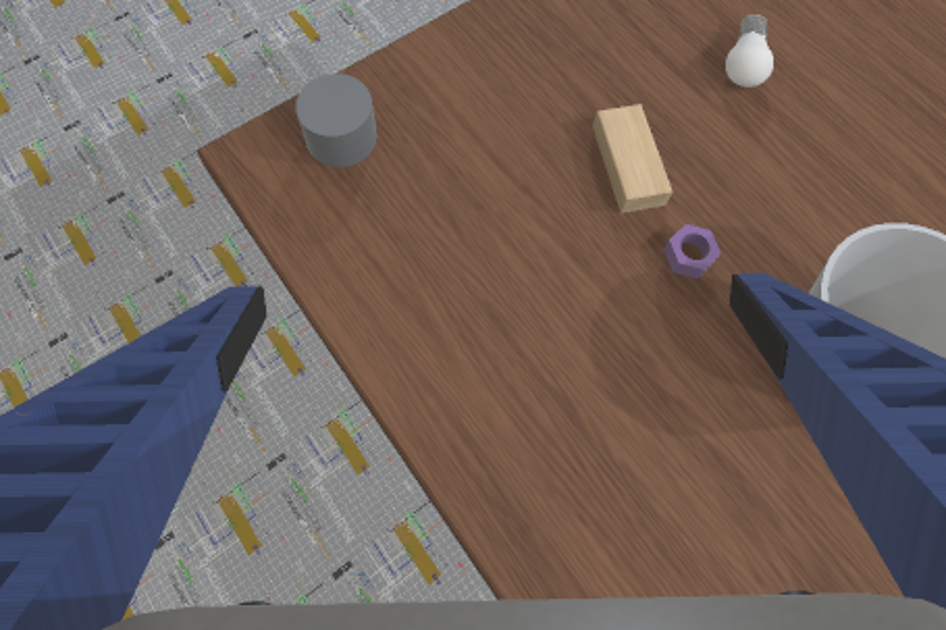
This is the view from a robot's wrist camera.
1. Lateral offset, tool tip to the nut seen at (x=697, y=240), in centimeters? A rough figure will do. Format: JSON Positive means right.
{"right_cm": 13}
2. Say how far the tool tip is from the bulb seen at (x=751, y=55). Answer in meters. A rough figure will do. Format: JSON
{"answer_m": 0.42}
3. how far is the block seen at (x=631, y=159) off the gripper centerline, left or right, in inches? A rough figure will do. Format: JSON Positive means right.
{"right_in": 4}
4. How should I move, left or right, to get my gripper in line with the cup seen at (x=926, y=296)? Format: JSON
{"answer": "right"}
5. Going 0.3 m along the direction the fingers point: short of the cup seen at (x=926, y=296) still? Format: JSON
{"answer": false}
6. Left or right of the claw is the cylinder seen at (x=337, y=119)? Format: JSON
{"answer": "left"}
